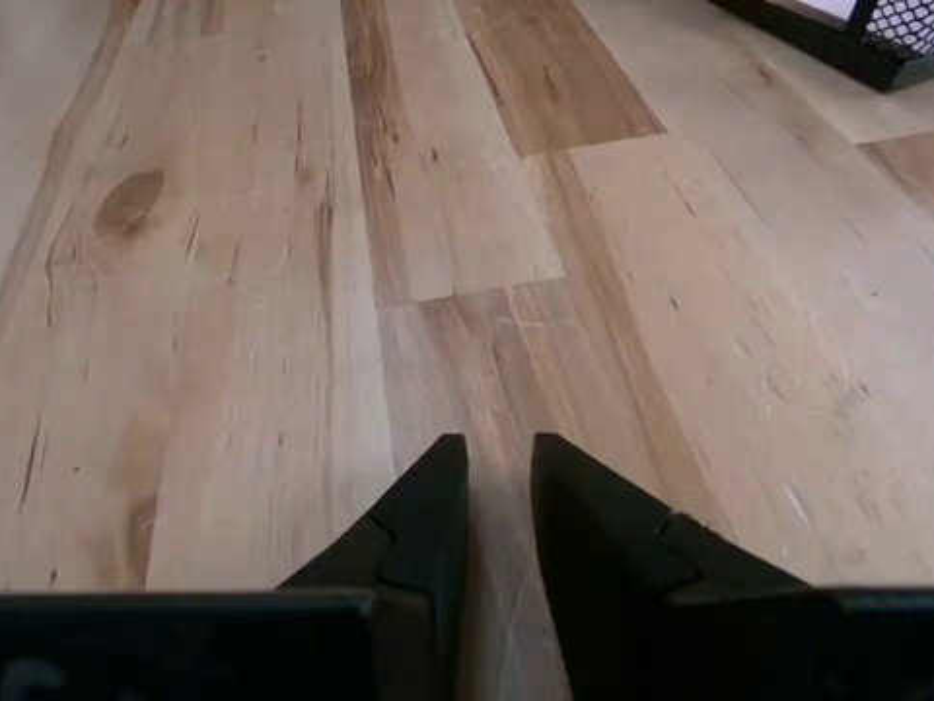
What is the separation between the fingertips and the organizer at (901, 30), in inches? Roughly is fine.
7 in
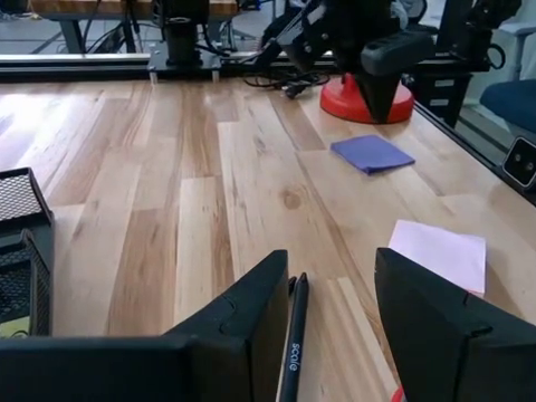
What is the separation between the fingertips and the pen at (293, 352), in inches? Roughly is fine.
6 in
